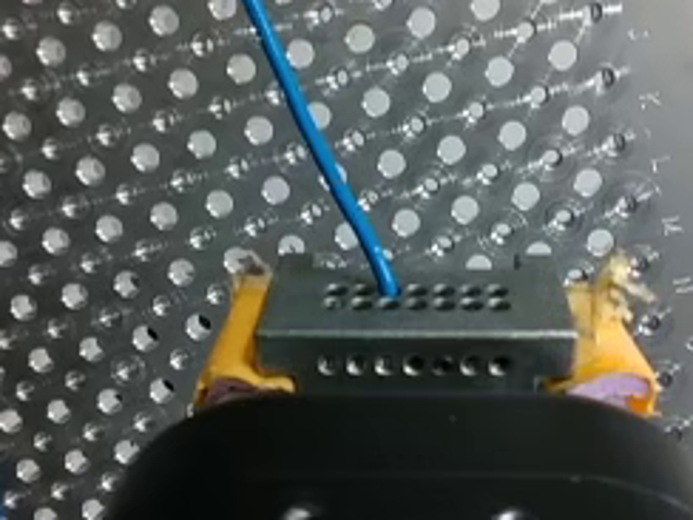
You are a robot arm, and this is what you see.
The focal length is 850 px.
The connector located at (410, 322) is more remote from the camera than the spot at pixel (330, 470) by 0.037 m.
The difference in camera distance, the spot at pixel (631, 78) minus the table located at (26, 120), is -0.042 m.
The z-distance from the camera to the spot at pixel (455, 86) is 0.266 m.
